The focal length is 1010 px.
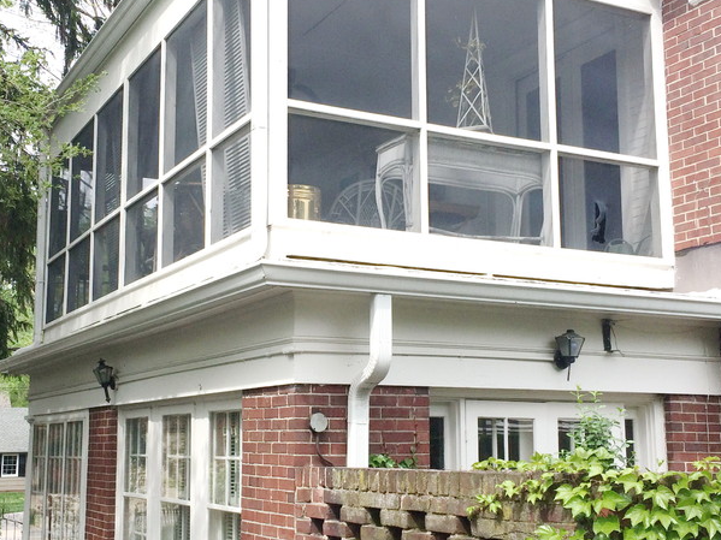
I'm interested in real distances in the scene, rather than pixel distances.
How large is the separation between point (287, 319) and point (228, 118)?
1.74 meters

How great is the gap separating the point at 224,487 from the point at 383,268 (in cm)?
203

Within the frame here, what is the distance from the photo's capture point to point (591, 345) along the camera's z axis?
6.94 m

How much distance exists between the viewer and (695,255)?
293 inches

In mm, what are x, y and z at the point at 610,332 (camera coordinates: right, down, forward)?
(1697, 426, 6944)

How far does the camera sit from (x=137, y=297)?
27.9 feet

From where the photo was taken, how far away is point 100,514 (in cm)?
933

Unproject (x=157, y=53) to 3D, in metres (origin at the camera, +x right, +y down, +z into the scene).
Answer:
(-1.72, -1.83, 8.54)

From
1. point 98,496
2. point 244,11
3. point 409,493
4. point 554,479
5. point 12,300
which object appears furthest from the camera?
point 12,300

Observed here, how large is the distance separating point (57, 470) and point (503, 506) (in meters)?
8.29

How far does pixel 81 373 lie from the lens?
10432mm

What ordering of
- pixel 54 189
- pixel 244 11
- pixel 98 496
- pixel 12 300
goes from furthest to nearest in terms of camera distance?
pixel 12 300, pixel 54 189, pixel 98 496, pixel 244 11

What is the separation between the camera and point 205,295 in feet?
20.7

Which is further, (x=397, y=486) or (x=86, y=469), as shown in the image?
(x=86, y=469)

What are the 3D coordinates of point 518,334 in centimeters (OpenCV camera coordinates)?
(103, 43, 667)

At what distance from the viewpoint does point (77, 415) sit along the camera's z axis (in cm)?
1046

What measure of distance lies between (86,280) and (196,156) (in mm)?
3582

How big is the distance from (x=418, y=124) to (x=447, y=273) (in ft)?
3.30

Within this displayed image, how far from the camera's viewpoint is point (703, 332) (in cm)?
727

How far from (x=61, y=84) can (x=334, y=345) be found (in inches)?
259

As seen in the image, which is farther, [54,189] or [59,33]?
[59,33]

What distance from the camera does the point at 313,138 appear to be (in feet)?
21.0

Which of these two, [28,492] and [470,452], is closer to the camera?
[470,452]
